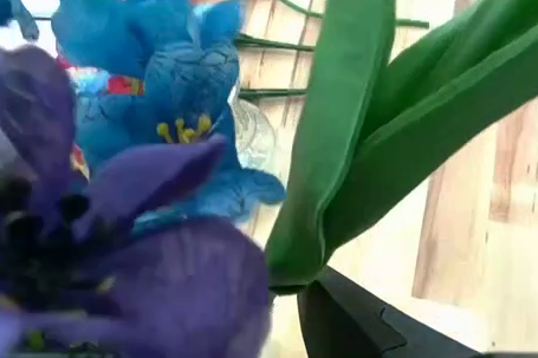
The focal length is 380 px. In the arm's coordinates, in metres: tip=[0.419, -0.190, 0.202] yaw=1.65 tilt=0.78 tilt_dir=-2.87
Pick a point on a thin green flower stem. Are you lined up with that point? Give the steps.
Thin green flower stem: pixel (247, 93)
Where the gripper would land if lowered vertically: (297, 334)
Gap right in the picture ≈ -0.031 m
Gap up in the picture ≈ 0.215 m
Picture right, in the arm's axes = (cos(yaw), sin(yaw)) = (cos(1.65), sin(1.65)) = (-0.079, 0.997)
Picture up, in the arm's axes = (-sin(yaw), cos(yaw)) = (-0.997, -0.079)
Move = gap right × picture right + gap up × picture up = -0.031 × (-0.079, 0.997) + 0.215 × (-0.997, -0.079) = (-0.212, -0.048) m
Target = tip + move = (0.419, -0.190) + (-0.212, -0.048) = (0.207, -0.238) m
Distance to move = √((-0.212)² + (-0.048)²) = 0.217 m
Lined up (within 0.02 m)? 0.217 ≥ 0.02, so no
